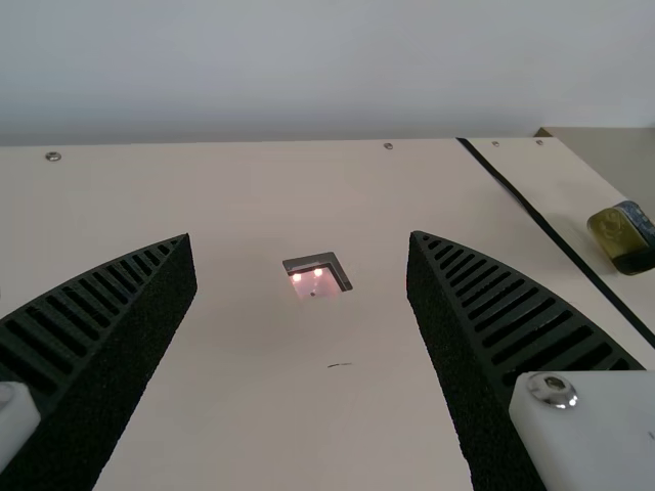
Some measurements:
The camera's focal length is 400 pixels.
[INFO] the surface at (417, 43) depth estimate: 60.1 centimetres
[INFO] deeper object, the surface at (164, 178) vs the surface at (449, 190): the surface at (449, 190)
[INFO] closest to lens, the surface at (20, 377) or the surface at (307, 186): the surface at (20, 377)
[INFO] measured distance the surface at (164, 178) to the surface at (94, 373): 40.4 centimetres
[INFO] the surface at (122, 442) observed depth: 26.9 centimetres
[INFO] the surface at (94, 373) distance to camera: 7.8 centimetres
[INFO] Euclidean distance the surface at (20, 377) to the surface at (417, 43): 64.7 centimetres
